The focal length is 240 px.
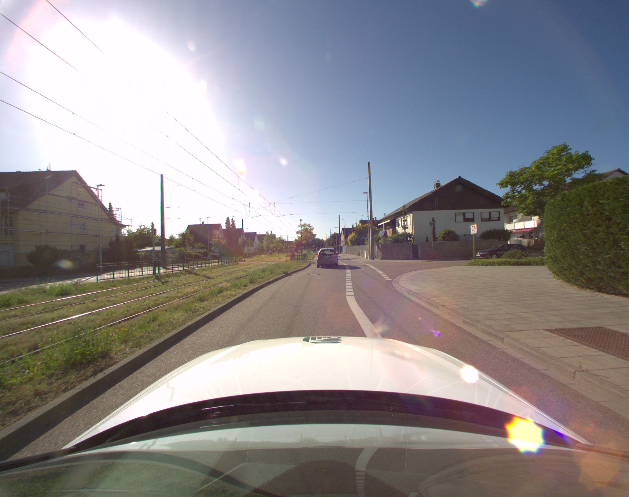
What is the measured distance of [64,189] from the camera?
27.3m

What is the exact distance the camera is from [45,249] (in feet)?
67.8

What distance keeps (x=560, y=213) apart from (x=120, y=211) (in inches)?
1752

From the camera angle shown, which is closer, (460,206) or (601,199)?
(601,199)

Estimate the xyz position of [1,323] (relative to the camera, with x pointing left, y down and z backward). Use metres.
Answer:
(6.76, 1.61, -5.02)

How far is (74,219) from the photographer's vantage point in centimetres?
2831

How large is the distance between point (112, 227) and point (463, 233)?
157 feet

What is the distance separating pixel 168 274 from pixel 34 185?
82.5ft

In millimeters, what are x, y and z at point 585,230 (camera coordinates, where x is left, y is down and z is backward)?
(-6675, -413, -5900)

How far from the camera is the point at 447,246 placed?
24.6 metres

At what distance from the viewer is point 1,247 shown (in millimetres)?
23382

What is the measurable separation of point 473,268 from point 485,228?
66.9 feet

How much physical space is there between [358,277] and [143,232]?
6123cm

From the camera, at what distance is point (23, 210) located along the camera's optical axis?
885 inches

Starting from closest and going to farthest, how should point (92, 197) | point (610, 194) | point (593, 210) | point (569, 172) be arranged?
1. point (610, 194)
2. point (593, 210)
3. point (569, 172)
4. point (92, 197)

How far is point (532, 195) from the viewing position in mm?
13326

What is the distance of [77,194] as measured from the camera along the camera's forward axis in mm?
27432

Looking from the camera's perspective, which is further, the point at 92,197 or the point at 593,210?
the point at 92,197

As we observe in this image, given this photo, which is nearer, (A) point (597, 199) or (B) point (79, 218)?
(A) point (597, 199)

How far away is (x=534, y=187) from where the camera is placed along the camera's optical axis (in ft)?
48.5

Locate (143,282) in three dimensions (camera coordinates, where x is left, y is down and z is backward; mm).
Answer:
(9205, 1848, -12369)

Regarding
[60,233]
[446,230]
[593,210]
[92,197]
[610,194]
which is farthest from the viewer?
[92,197]

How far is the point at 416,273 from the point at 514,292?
21.4 feet
